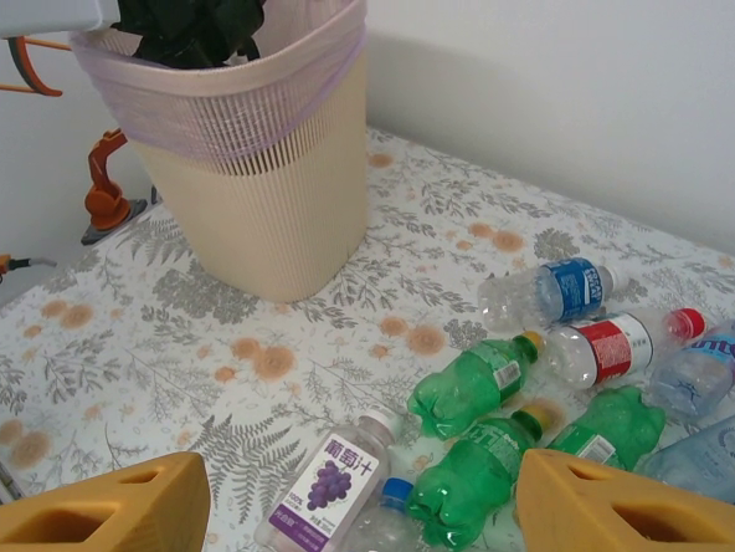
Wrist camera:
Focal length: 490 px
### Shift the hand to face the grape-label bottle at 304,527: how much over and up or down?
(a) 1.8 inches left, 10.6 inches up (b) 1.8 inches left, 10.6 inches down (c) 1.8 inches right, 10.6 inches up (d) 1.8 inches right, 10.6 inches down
b

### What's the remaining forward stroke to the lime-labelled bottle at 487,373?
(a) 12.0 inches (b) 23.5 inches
a

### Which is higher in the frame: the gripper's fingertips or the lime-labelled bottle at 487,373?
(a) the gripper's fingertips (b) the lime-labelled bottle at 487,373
b

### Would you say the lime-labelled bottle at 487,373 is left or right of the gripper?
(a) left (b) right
b

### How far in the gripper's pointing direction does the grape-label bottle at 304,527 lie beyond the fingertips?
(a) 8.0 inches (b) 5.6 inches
a

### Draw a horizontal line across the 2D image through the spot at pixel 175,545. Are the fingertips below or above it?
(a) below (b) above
b

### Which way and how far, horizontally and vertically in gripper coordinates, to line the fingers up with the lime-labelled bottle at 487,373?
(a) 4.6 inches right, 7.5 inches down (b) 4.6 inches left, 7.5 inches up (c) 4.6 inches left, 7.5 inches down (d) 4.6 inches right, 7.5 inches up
a

